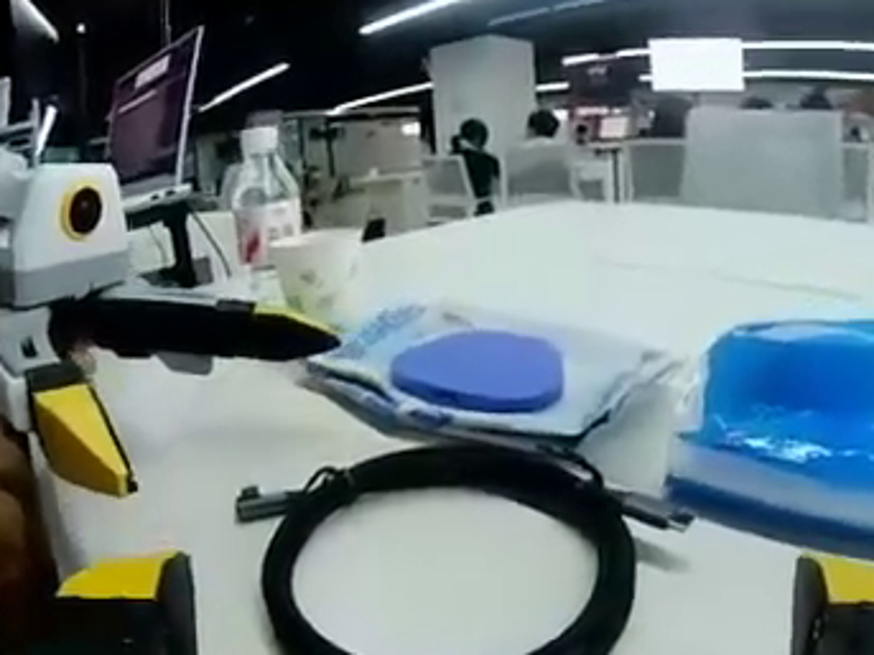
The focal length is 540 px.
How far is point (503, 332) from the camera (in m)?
0.34
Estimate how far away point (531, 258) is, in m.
0.61
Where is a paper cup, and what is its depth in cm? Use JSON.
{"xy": [319, 261], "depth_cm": 36.0}
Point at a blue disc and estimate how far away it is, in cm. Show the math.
Position in the image: (472, 370)
Opposite edges: (391, 372), (561, 372)
Apparent span = 561 - 391 = 170 px
Physical span ≈ 8.9 cm
Depth = focal length · physical span / apparent span = 540 · 8.9 / 170 = 28.3 cm
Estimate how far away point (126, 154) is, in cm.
81.9
